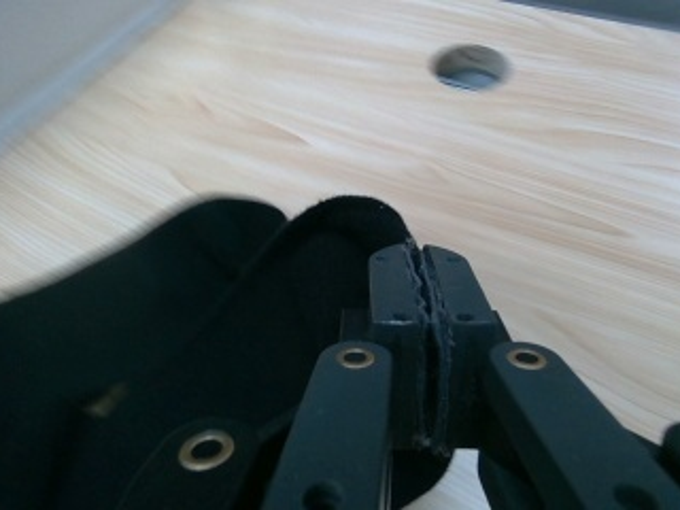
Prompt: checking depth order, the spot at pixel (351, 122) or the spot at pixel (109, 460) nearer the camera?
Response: the spot at pixel (109, 460)

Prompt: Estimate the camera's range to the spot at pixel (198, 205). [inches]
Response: 9.9 in

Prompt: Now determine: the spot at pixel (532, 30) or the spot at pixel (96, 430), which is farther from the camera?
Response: the spot at pixel (532, 30)

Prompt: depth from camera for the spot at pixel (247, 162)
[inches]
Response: 10.4 in

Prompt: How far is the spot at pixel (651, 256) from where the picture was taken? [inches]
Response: 7.7 in

